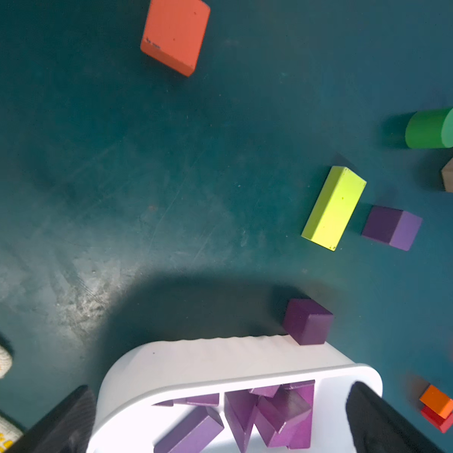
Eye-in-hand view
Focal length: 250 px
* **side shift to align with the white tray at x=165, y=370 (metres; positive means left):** 0.034
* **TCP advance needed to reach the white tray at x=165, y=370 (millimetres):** 48
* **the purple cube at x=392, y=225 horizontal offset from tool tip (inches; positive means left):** -5.9
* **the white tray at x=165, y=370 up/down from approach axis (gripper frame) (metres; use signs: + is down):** 0.051
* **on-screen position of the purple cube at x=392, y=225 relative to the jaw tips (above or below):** above
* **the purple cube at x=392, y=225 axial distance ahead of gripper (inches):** 5.6
